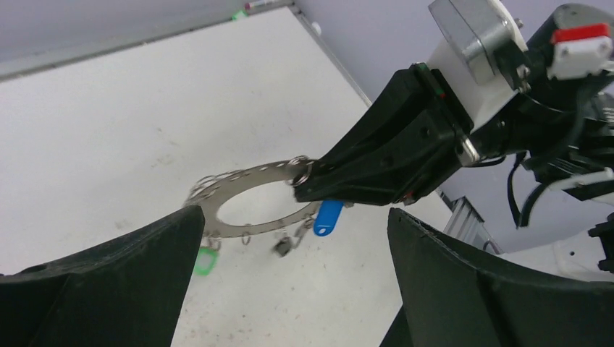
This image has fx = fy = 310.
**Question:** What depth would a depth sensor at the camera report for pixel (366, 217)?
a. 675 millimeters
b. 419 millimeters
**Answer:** a. 675 millimeters

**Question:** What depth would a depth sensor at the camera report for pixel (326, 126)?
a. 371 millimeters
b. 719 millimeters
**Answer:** b. 719 millimeters

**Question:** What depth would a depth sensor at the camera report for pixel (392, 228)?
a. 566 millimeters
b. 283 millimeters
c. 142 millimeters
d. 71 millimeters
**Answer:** c. 142 millimeters

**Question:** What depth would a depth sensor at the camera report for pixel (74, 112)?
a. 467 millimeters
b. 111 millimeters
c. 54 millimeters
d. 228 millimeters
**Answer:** a. 467 millimeters

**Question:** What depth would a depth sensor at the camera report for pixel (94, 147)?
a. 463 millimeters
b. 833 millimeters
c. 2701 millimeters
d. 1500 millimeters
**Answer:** a. 463 millimeters

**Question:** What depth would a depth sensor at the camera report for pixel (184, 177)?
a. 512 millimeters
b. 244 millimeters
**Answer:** a. 512 millimeters

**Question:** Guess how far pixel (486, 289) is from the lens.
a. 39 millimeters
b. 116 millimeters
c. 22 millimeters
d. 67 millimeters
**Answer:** d. 67 millimeters

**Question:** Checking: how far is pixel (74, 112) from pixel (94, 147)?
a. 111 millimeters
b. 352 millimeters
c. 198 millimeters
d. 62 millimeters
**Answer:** d. 62 millimeters

